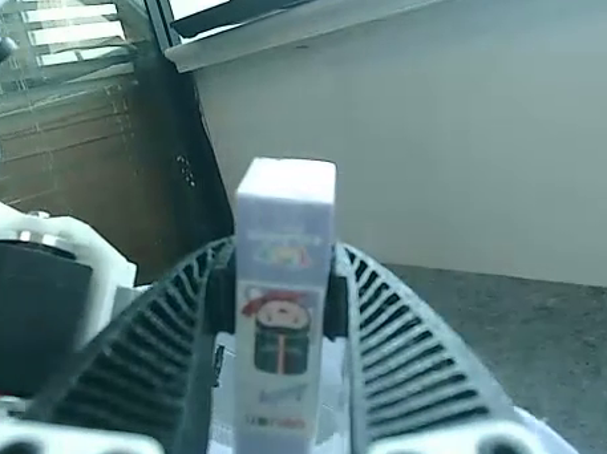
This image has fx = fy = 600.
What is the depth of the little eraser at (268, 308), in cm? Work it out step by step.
Actual span: about 1.7 cm
Opposite edges: (236, 308), (325, 309)
Span in pixels = sqrt((325 - 236)^2 + (309 - 308)^2) = 89 px
Depth = focal length * actual span / span in pixels = 600 * 1.7 / 89 = 11.5 cm
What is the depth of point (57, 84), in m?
0.652
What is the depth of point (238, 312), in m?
0.114
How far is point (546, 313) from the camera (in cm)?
45.4
